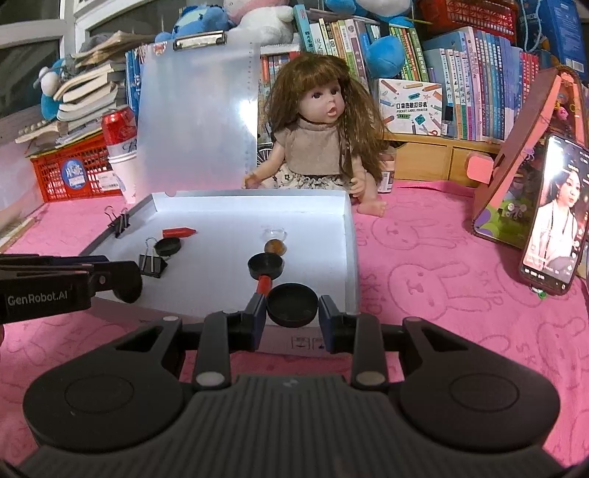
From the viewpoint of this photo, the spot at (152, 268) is 26.2 centimeters away.
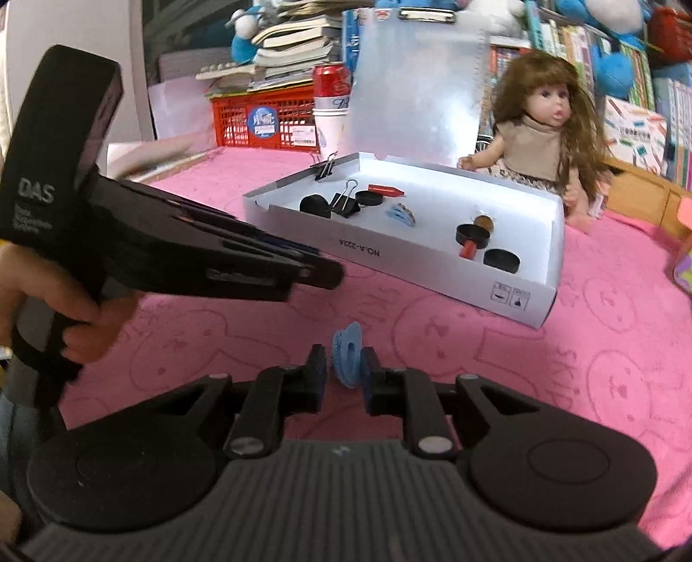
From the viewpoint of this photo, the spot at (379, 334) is 20.1 centimeters away.
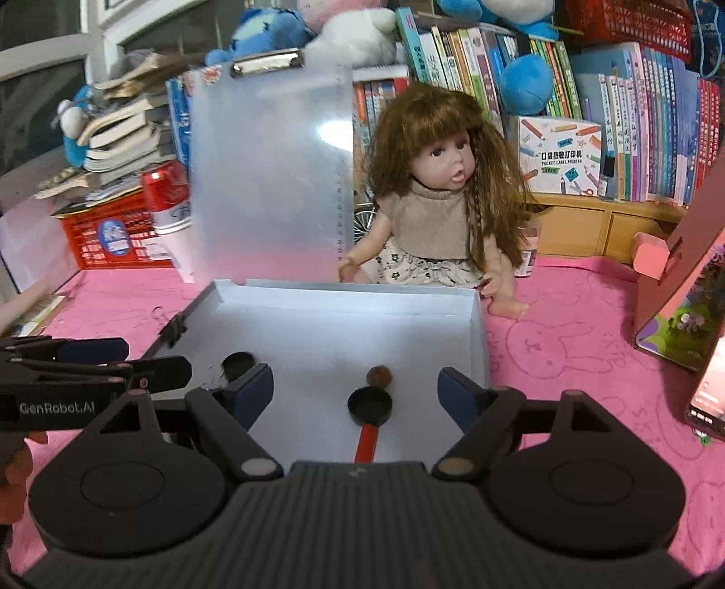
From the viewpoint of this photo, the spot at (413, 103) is 28.1 centimeters away.
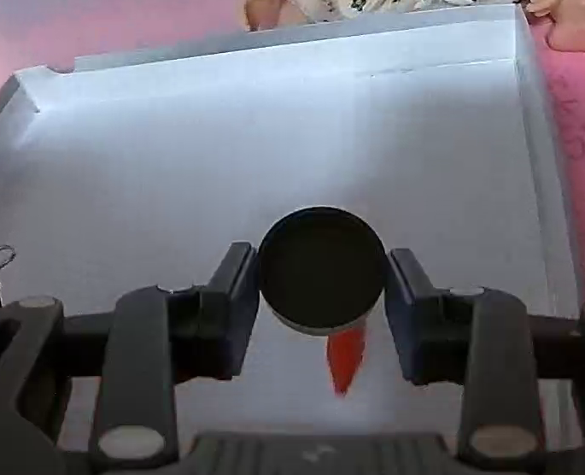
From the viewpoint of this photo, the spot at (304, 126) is 30.5 centimeters away.
